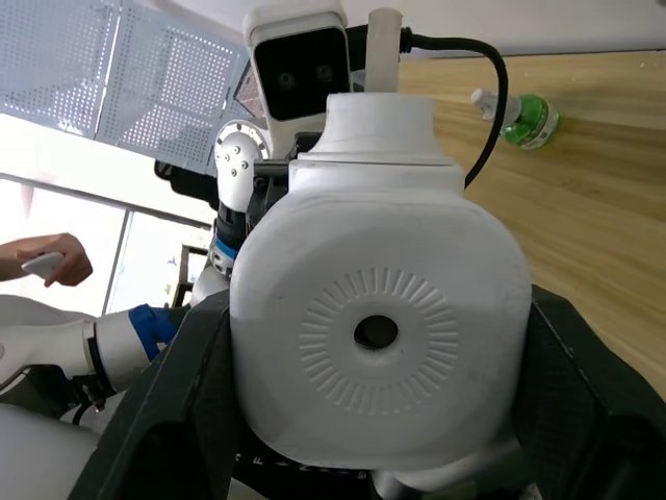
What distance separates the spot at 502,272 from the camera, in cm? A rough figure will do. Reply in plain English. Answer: The spot at 502,272 has a depth from the camera of 7 cm.
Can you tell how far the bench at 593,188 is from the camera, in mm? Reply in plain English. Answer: The distance between the lens and the bench at 593,188 is 336 mm.
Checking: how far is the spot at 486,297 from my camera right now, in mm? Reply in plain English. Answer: The z-distance from the camera to the spot at 486,297 is 72 mm.
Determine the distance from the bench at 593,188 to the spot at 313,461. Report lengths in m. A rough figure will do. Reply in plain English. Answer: The actual distance between the bench at 593,188 and the spot at 313,461 is close to 0.35 m.
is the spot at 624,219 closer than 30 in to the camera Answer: Yes.
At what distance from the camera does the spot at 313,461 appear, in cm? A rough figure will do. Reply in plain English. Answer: Looking through the camera, the spot at 313,461 is about 8 cm away.
